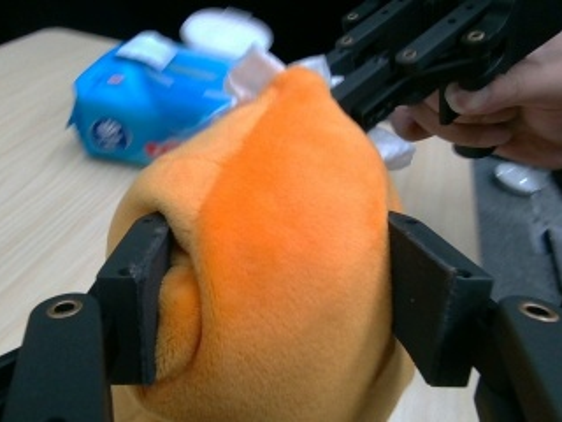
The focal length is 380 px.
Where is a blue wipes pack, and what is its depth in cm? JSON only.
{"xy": [151, 97], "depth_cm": 29.9}
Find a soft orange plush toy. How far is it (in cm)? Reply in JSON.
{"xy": [273, 196], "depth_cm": 8.7}
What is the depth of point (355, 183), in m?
0.090
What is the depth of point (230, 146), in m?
0.095
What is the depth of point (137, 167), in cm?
33.7
